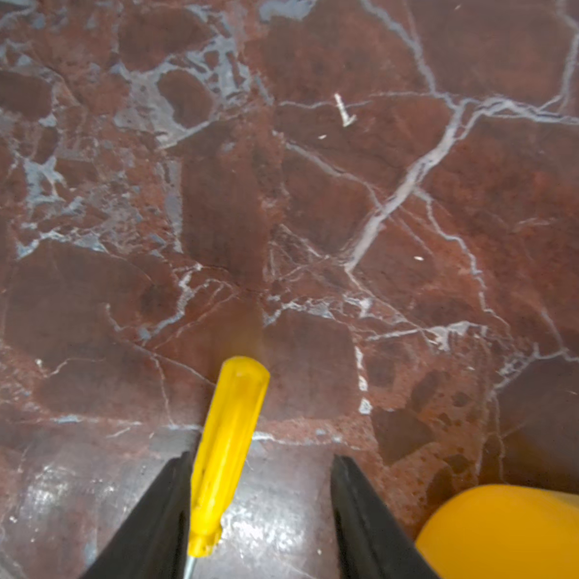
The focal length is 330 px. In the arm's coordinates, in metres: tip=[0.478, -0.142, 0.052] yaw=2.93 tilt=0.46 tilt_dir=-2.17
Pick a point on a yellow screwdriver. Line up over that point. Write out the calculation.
Yellow screwdriver: at (237, 401)
Where the gripper would land: (249, 443)
Gap right in the picture ≈ -0.004 m
Gap up in the picture ≈ 0.014 m
Picture right, in the arm's axes = (cos(yaw), sin(yaw)) = (cos(2.93), sin(2.93)) = (-0.978, 0.210)
Picture up, in the arm's axes = (-sin(yaw), cos(yaw)) = (-0.210, -0.978)
Move = gap right × picture right + gap up × picture up = -0.004 × (-0.978, 0.210) + 0.014 × (-0.210, -0.978) = (0.001, -0.015) m
New position = tip + move = (0.478, -0.142) + (0.001, -0.015) = (0.479, -0.157) m
Distance to move = √(0.001² + (-0.015)²) = 0.015 m
Lined up to begin with (within 0.02 m)? 0.015 < 0.02, so yes
